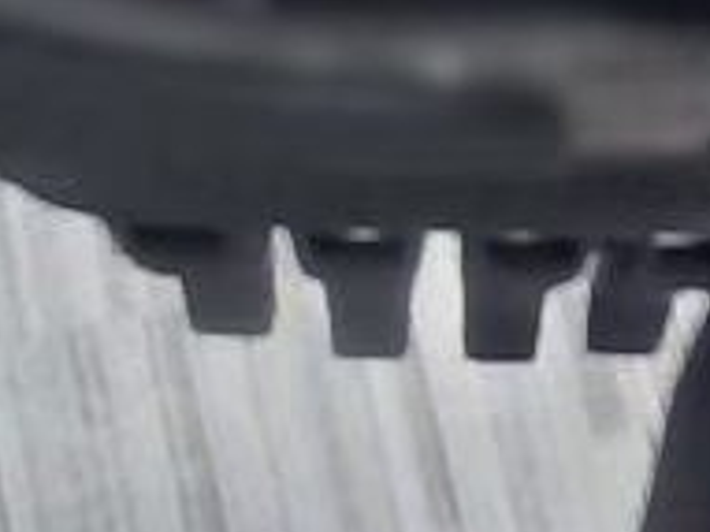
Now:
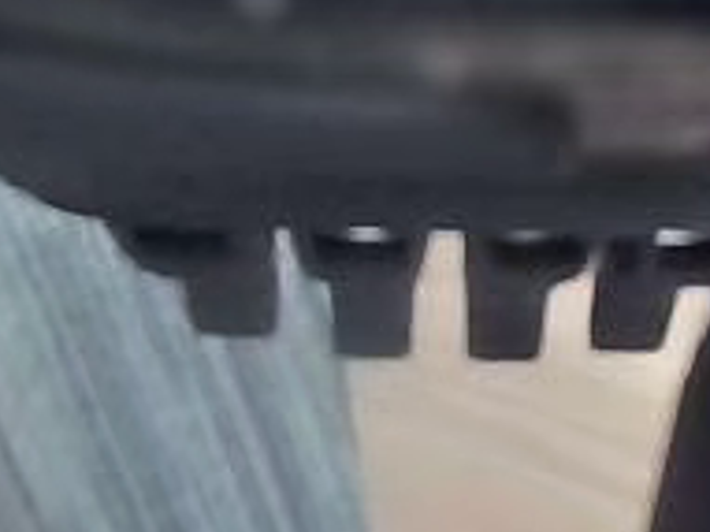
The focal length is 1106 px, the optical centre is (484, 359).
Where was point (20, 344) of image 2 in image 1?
out of view
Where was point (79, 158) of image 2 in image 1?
on the gripper
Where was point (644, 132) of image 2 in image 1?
on the gripper
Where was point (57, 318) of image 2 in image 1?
out of view
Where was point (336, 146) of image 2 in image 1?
on the gripper
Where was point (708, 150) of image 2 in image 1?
on the gripper
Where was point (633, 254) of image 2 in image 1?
on the gripper
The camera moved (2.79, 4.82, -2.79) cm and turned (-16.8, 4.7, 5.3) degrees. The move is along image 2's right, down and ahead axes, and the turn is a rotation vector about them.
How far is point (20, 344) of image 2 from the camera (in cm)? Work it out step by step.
Match in image 1: out of view, so can't triangulate
Depth ≈ 57.5 cm
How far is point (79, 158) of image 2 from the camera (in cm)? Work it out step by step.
Match in image 1: it moves with the camera, so can't triangulate
Depth ≈ 6.5 cm
